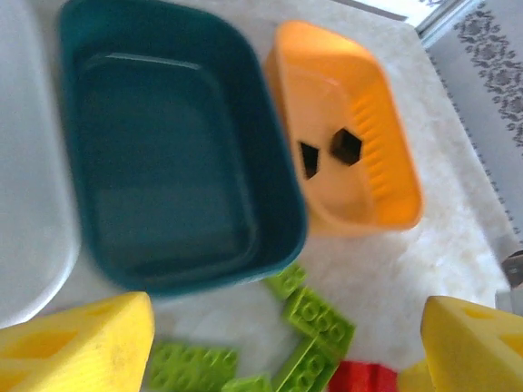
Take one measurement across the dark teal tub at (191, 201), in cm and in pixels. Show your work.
Actual size ~ 16.4 cm
Edge pixels: (69, 154), (276, 117)
Size in pixels = sqrt((276 - 69)**2 + (154 - 117)**2) = 210 px
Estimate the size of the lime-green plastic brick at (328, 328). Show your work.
Actual size ~ 6.8 cm
Edge pixels: (291, 298), (349, 346)
Size in pixels = sqrt((349 - 291)**2 + (346 - 298)**2) = 75 px
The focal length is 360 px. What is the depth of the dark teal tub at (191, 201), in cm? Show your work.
Depth = focal length * actual size / size in pixels = 360 * 16.4 / 210 = 28.1 cm
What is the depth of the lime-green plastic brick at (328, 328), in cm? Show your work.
Depth = focal length * actual size / size in pixels = 360 * 6.8 / 75 = 32.6 cm
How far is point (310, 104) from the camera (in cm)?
44.5
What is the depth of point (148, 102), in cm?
33.0
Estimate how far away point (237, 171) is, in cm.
34.8
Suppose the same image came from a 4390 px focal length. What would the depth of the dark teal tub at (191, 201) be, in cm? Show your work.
Depth = focal length * actual size / size in pixels = 4390 * 16.4 / 210 = 342.8 cm
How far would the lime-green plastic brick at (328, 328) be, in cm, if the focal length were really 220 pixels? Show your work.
Depth = focal length * actual size / size in pixels = 220 * 6.8 / 75 = 19.9 cm
